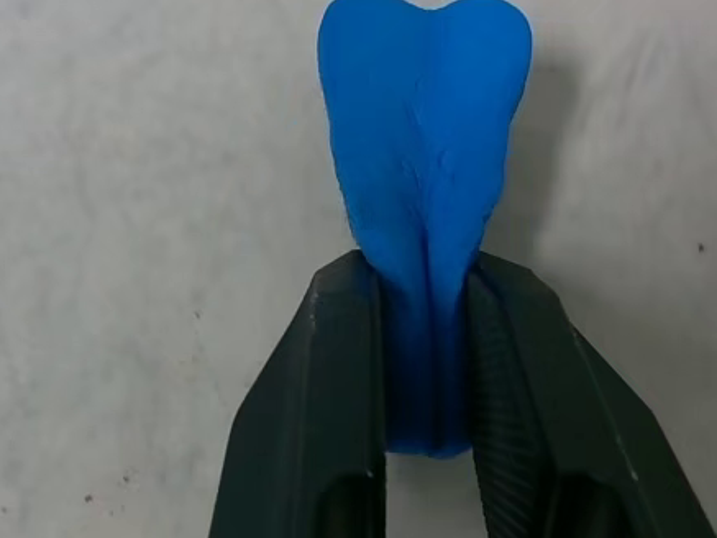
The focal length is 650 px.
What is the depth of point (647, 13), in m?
0.123
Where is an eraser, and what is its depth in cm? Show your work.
Position in the image: (425, 138)
Opposite edges: (402, 451), (427, 9)
Apparent size = √((427 - 402)² + (451 - 9)²) = 443 px
True size ≈ 6.4 cm
Depth = focal length · true size / apparent size = 650 · 6.4 / 443 = 9.4 cm
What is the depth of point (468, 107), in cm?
9.5
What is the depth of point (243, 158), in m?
0.122
